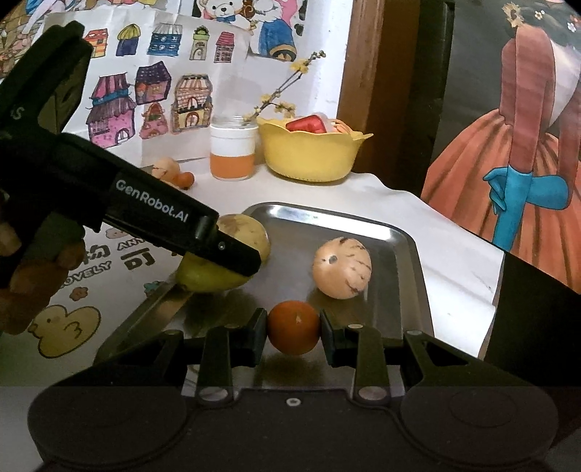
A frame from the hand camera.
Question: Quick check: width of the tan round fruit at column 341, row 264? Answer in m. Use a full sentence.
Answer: A gripper closing on the tan round fruit at column 341, row 264 needs an opening of about 0.047 meters.

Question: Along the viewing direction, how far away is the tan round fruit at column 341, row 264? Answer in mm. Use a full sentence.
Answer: The range from the camera to the tan round fruit at column 341, row 264 is 206 millimeters.

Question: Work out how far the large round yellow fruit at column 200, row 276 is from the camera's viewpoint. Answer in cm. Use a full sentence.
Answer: Looking through the camera, the large round yellow fruit at column 200, row 276 is about 17.4 centimeters away.

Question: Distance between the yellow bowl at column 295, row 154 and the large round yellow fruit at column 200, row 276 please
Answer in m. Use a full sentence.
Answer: The straight-line distance between the yellow bowl at column 295, row 154 and the large round yellow fruit at column 200, row 276 is 0.319 meters.

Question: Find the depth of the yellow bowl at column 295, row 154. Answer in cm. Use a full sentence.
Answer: The depth of the yellow bowl at column 295, row 154 is 43.2 centimeters.

